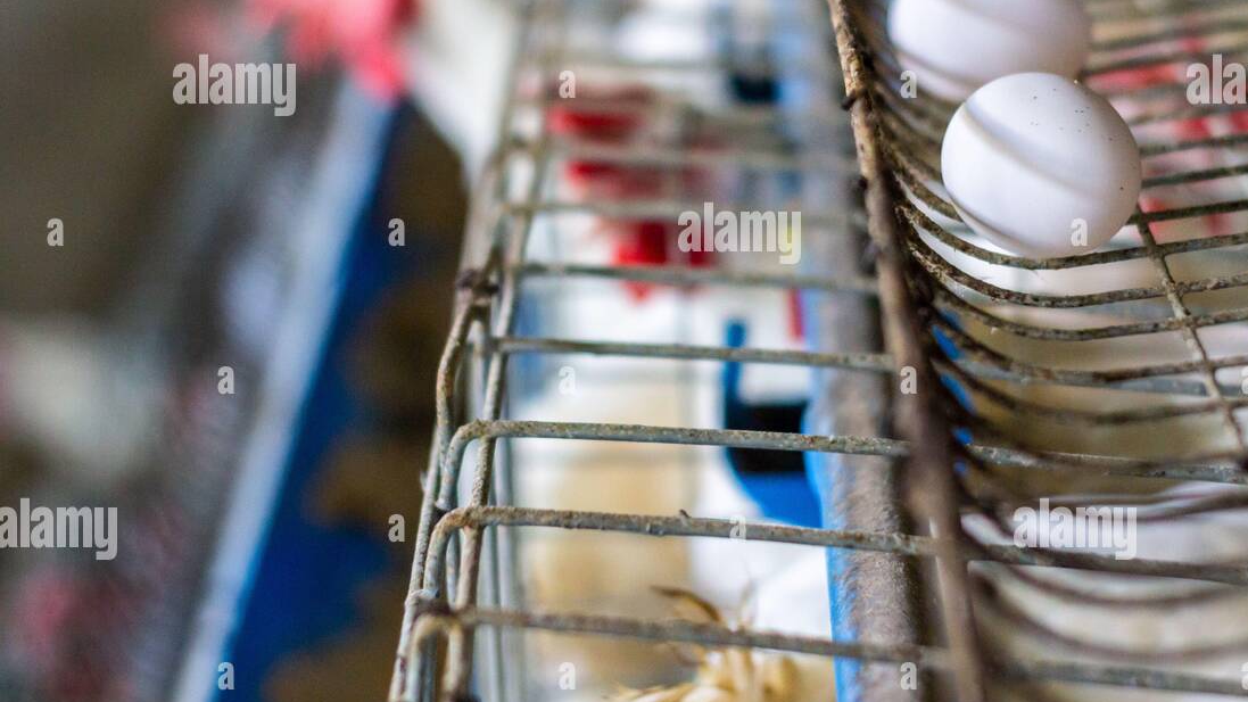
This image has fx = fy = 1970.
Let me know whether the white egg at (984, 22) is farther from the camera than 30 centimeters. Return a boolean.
True
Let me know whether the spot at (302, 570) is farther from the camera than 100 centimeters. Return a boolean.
False
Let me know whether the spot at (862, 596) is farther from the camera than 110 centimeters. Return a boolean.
False
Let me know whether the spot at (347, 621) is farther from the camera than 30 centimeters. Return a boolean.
True
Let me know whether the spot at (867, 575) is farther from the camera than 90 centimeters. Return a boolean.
False
